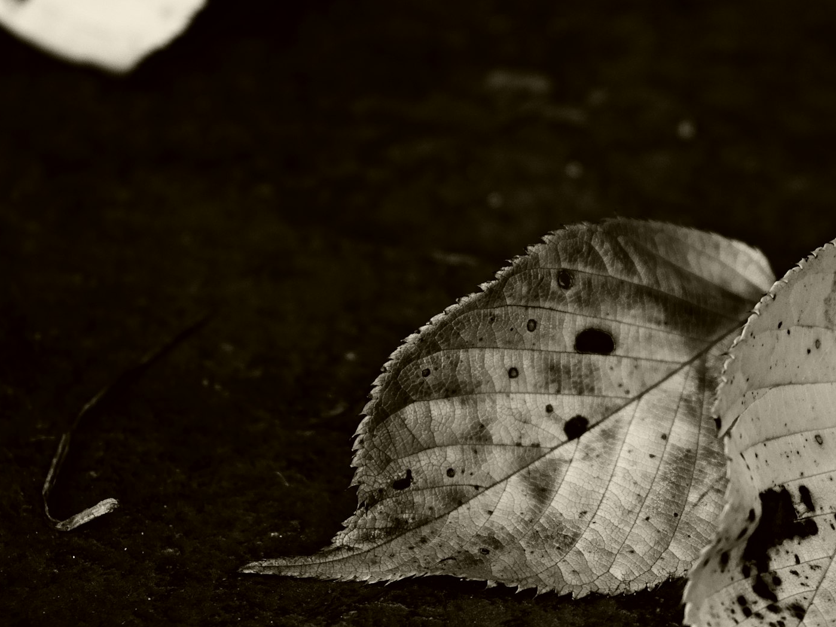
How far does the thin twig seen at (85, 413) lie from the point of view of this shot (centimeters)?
Somewhere near 38.7 cm.

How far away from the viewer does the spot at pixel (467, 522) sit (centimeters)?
Maybe 36.0 cm.

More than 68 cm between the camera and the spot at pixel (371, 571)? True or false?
false

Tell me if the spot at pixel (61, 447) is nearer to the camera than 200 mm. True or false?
false

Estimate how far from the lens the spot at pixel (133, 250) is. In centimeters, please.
It's about 42.0 cm away.

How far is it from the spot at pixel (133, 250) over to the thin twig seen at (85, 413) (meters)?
Roughly 0.040 m.

